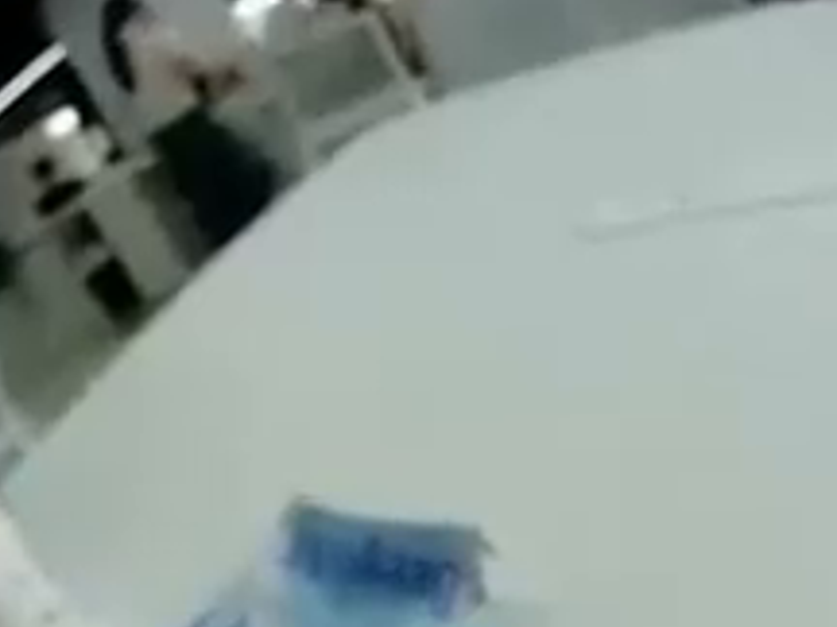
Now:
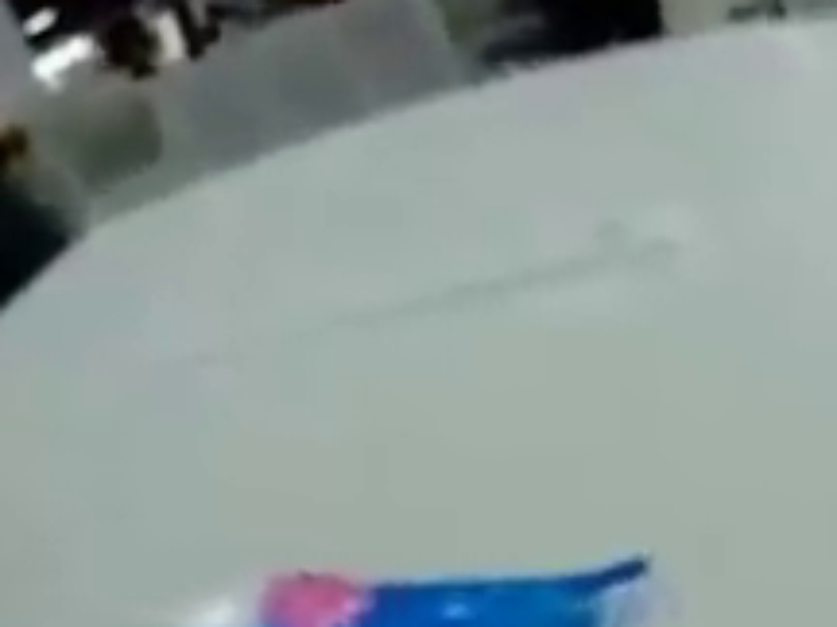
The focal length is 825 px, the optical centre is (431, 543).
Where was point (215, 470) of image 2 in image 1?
[659, 335]
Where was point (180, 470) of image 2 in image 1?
[608, 336]
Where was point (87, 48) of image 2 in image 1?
out of view
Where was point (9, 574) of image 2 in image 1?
[389, 445]
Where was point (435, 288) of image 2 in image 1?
out of view
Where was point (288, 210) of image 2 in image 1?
[610, 109]
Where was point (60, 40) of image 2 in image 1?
out of view
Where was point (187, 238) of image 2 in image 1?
[489, 136]
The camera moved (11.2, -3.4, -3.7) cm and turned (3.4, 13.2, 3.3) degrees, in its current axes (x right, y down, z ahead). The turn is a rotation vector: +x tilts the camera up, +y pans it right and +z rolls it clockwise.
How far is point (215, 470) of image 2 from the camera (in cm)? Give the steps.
Match in image 1: (659, 335)
Lens distortion: too large to triangulate
Estimated depth ≈ 37.0 cm
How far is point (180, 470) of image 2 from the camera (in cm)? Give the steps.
Match in image 1: (608, 336)
Lens distortion: too large to triangulate
Estimated depth ≈ 38.3 cm
